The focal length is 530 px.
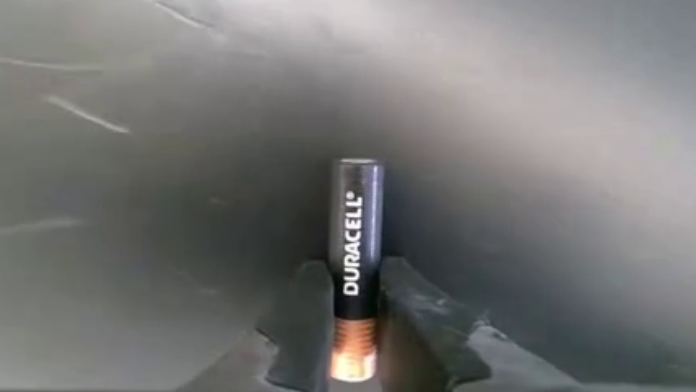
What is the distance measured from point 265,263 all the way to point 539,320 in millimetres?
63

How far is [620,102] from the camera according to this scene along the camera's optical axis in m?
0.116

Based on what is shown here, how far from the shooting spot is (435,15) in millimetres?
111

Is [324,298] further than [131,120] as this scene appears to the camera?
No

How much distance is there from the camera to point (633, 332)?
4.94 inches

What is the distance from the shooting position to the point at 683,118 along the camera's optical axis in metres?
0.118

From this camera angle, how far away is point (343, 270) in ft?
0.337

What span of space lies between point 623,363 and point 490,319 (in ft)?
0.106

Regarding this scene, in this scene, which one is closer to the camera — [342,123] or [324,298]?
[324,298]

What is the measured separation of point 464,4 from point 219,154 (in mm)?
59

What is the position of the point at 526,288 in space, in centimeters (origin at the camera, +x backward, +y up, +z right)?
(-12.2, -2.0, 3.9)

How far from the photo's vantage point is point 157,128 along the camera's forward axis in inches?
4.36

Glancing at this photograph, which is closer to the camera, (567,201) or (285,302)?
(285,302)

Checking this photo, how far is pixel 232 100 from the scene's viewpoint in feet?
0.364

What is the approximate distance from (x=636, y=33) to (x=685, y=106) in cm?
1.9

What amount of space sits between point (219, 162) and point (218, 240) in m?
0.017

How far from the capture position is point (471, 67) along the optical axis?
0.371ft

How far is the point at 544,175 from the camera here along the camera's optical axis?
0.118 m

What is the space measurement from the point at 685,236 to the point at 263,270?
92 mm

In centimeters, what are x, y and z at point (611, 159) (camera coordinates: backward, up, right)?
(-11.8, 0.8, 5.5)

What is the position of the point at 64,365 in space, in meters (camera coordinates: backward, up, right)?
(-0.118, -0.040, -0.066)
